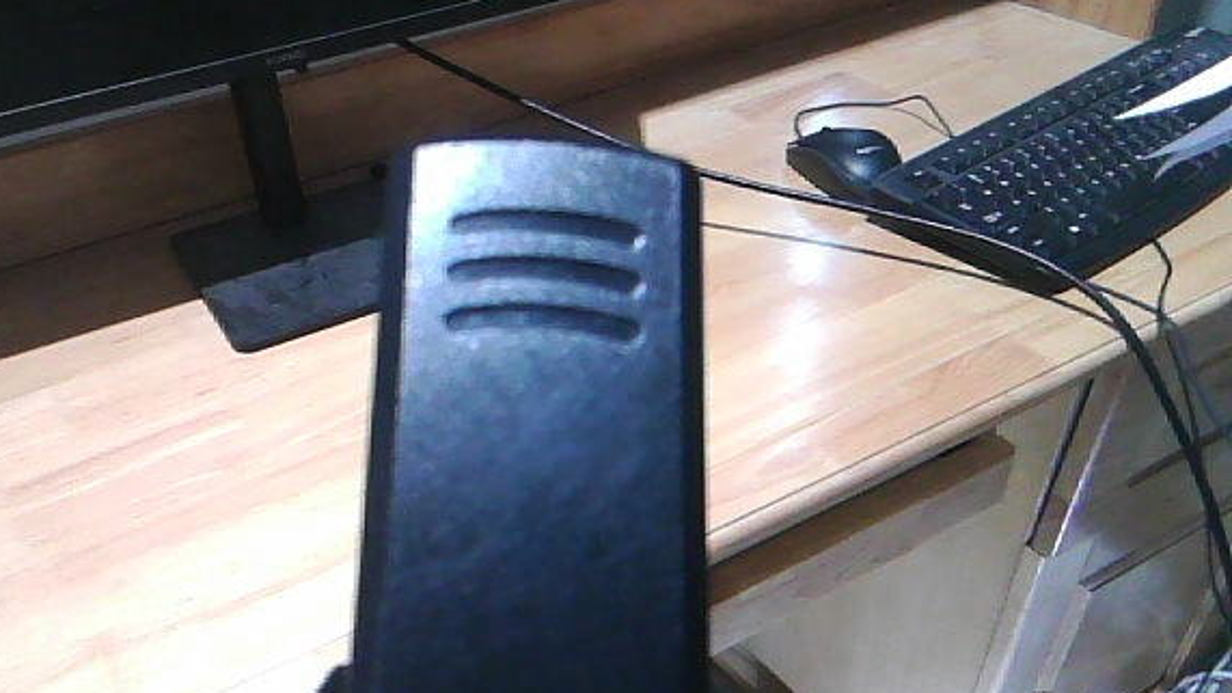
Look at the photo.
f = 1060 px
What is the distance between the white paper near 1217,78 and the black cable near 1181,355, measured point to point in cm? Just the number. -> 27.3
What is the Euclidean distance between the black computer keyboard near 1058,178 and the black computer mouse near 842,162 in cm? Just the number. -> 14.2
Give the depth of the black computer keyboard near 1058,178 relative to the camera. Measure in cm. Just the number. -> 72.8
